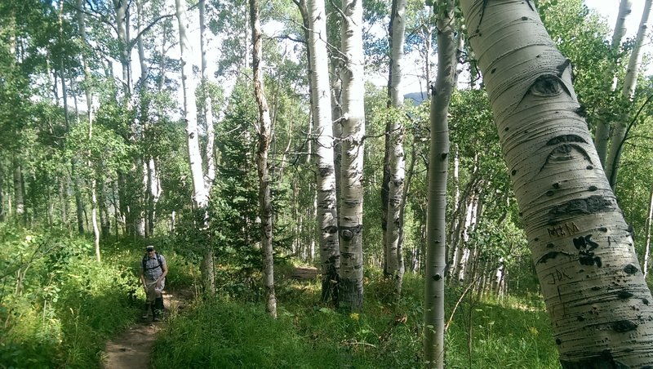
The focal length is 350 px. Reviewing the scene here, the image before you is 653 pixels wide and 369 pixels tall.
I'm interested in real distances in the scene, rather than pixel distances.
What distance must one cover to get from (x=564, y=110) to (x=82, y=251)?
6.45 m

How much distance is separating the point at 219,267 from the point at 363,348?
6482 millimetres

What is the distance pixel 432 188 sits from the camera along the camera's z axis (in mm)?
2992

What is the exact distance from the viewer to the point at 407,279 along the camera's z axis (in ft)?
33.4

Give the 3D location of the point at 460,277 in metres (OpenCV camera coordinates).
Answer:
(4.47, 3.11, 11.80)

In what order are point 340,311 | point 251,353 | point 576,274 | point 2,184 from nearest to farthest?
1. point 576,274
2. point 251,353
3. point 340,311
4. point 2,184

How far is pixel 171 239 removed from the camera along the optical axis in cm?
786

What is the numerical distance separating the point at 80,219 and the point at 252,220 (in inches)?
381

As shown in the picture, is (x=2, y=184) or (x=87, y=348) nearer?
(x=87, y=348)

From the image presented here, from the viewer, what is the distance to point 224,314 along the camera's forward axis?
5.71 metres

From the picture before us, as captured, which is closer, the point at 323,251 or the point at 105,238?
the point at 323,251

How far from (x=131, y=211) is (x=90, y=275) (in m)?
7.47

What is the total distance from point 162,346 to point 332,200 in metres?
3.59

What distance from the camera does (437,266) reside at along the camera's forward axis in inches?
120

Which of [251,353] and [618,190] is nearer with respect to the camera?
[251,353]

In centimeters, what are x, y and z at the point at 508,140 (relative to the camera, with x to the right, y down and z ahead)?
(60, -14, 117)

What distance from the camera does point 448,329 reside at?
5508mm

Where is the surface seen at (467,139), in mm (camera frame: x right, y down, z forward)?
(2871, -924, 7230)

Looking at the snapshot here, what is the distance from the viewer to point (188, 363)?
4688 mm

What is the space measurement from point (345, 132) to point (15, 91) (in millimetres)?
11515

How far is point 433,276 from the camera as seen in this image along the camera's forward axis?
3.06 m

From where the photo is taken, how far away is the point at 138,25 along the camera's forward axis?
19438 mm

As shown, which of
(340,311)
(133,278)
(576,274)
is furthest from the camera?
(133,278)
